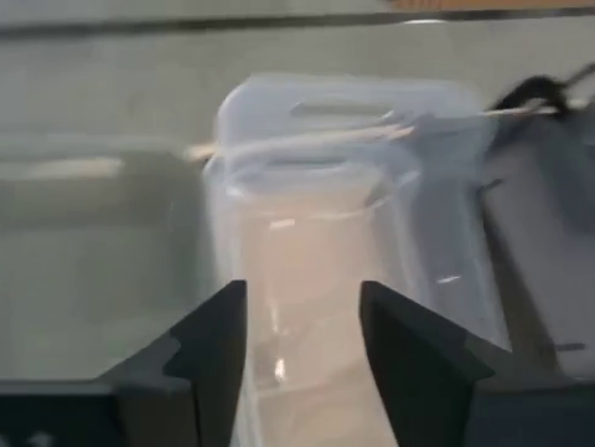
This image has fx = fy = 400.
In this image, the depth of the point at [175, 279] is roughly 307 millimetres.
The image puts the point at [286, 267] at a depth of 313 millimetres.
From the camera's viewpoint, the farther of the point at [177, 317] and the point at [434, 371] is the point at [177, 317].
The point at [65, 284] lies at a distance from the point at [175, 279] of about 78 millimetres.
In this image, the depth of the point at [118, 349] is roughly 273 millimetres.
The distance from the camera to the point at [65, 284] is 277 millimetres.
